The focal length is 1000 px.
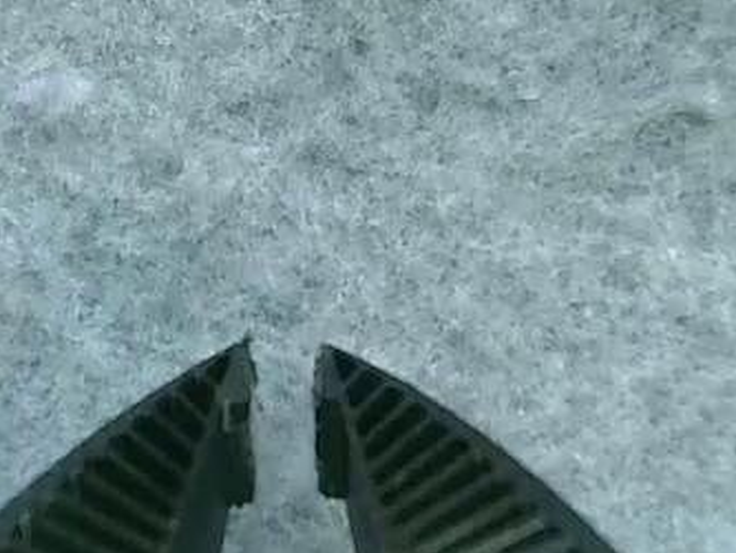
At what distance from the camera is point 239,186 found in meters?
0.135

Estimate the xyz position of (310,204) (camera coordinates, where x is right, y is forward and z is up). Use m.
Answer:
(-0.008, 0.134, 0.010)

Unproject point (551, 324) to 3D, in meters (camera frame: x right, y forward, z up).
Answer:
(0.024, 0.134, -0.006)

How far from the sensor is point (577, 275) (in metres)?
0.134

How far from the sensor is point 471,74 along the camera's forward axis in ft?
0.439

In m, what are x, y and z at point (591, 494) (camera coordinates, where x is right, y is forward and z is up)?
(0.029, 0.134, -0.028)

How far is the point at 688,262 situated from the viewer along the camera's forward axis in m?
0.133

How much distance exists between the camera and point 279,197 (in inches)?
5.30

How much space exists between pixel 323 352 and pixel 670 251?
47 mm

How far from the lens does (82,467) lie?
99 millimetres

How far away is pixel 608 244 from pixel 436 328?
25 millimetres

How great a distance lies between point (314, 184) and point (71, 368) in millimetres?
42

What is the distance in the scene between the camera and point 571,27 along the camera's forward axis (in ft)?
0.438

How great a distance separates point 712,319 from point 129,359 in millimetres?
77

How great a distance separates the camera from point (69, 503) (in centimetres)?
9.4

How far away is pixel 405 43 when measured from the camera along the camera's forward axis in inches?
5.28

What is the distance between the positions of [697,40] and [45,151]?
89 millimetres

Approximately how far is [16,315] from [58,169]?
0.021 metres
